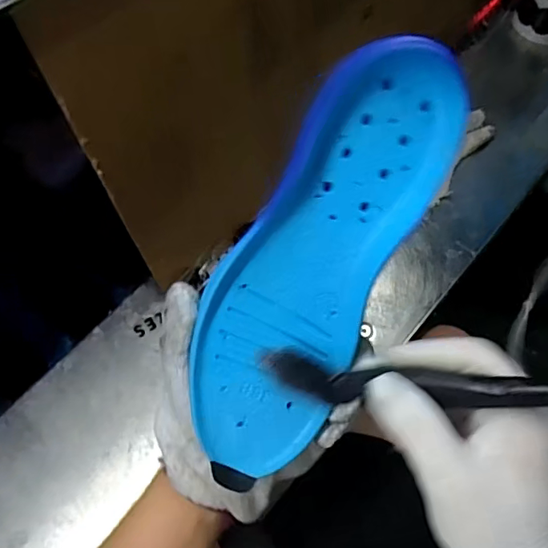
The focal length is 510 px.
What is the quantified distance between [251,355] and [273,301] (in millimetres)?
36

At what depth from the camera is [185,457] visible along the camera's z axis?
30.9 cm

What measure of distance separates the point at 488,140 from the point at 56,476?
57.1cm

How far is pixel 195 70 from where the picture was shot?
0.361 meters

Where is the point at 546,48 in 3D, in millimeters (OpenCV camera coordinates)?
(347, -287, 651)

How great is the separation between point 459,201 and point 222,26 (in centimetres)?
33.9

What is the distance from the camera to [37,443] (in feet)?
1.590

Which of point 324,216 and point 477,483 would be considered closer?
point 477,483

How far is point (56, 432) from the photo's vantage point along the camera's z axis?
0.487 metres

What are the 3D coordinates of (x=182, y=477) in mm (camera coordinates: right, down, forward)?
(-55, 123, 309)

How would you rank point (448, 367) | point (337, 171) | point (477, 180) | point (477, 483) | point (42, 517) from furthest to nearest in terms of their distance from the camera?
point (477, 180), point (42, 517), point (337, 171), point (448, 367), point (477, 483)

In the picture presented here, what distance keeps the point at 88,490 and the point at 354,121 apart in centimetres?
39.9

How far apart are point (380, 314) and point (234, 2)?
1.035 feet

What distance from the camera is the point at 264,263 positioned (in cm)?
29.7

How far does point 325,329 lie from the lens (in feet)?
1.007

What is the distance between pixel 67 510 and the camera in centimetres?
46.0

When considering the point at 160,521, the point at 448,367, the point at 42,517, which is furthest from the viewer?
the point at 42,517

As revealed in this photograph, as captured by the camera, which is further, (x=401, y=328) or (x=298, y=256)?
(x=401, y=328)

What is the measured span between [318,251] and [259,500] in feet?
0.545

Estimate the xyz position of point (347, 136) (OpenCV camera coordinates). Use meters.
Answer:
(0.040, -0.075, 0.279)

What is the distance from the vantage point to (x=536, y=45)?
65.3cm

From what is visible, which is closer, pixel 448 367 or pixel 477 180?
pixel 448 367

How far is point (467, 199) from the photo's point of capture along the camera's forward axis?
1.868 ft
